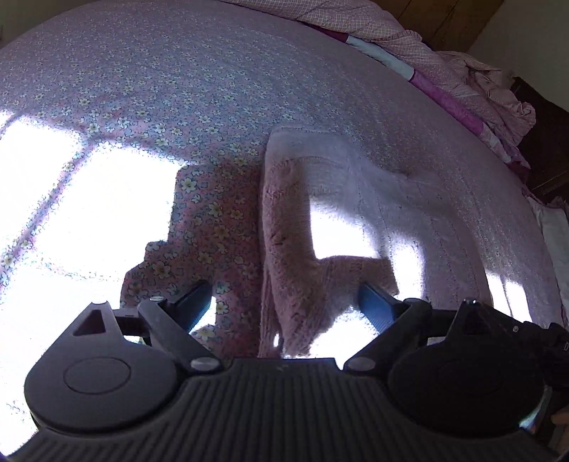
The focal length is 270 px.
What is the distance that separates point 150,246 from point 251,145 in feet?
0.438

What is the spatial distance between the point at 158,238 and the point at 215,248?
3.9cm

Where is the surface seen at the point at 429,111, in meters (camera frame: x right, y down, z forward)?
(0.419, -0.327, 0.641)

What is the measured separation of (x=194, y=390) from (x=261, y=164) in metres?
0.203

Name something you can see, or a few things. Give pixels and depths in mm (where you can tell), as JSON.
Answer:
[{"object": "checked pink quilt", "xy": [408, 38], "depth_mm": 710}, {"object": "small pink knitted sweater", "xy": [349, 198]}, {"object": "floral bedspread", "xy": [185, 106], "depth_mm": 235}]

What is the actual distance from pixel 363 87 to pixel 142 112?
44.1 centimetres

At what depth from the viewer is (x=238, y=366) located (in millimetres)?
59

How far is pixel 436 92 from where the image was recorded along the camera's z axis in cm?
83.2

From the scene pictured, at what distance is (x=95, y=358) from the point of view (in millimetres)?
52

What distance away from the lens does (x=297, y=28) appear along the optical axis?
591mm

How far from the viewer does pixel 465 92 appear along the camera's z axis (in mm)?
864

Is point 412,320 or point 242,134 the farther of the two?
point 242,134

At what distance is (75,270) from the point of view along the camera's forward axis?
123 millimetres

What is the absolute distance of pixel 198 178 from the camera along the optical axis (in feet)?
0.643

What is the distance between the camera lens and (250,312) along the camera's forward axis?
0.158m

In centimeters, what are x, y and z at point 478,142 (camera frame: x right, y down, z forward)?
(77.9, -32.8, 82.3)

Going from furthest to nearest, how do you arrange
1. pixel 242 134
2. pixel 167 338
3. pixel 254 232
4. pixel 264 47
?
1. pixel 264 47
2. pixel 242 134
3. pixel 254 232
4. pixel 167 338

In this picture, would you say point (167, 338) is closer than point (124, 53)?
Yes
